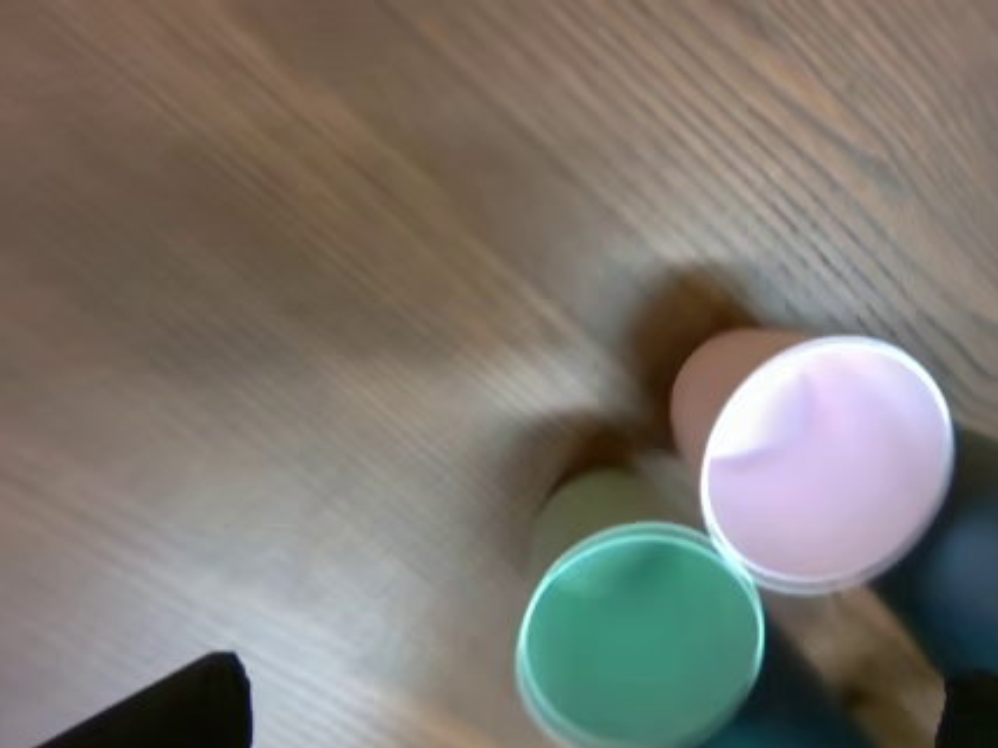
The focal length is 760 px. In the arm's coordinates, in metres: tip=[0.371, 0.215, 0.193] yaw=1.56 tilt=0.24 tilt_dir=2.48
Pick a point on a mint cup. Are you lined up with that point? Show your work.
Mint cup: at (641, 629)
Going straight down, the gripper lands at: (520, 374)
Offset right in the image ≈ 0.039 m
Offset up in the image ≈ -0.084 m
Image right, in the arm's axes = (cos(yaw), sin(yaw)) = (cos(1.56), sin(1.56)) = (0.011, 1.000)
Image up, in the arm's axes = (-sin(yaw), cos(yaw)) = (-1.000, 0.011)
Move = offset right * image right + offset up * image up = 0.039 * (0.011, 1.000) + (-0.084) * (-1.000, 0.011) = (0.084, 0.038) m
Target = tip + move = (0.371, 0.215) + (0.084, 0.038) = (0.455, 0.253) m
Length of the move = sqrt(0.084^2 + 0.038^2) = 0.092 m
Lined up (within 0.02 m)? 0.092 >= 0.02, so no
